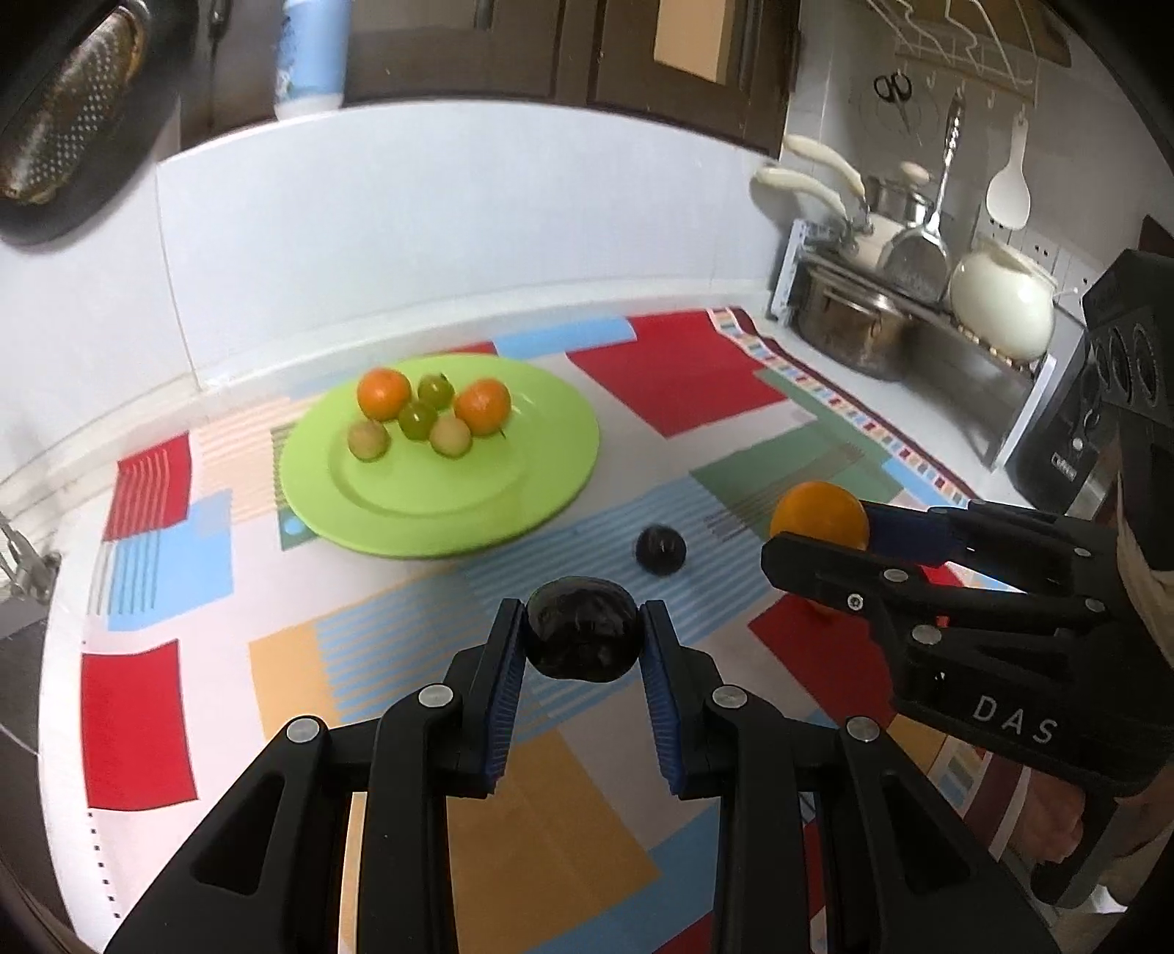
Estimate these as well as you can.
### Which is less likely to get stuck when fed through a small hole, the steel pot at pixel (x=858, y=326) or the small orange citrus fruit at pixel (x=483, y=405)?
The small orange citrus fruit.

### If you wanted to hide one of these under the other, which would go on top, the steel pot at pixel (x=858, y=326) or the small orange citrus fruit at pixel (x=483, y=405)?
The steel pot.

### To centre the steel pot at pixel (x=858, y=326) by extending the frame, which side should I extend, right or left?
Right.

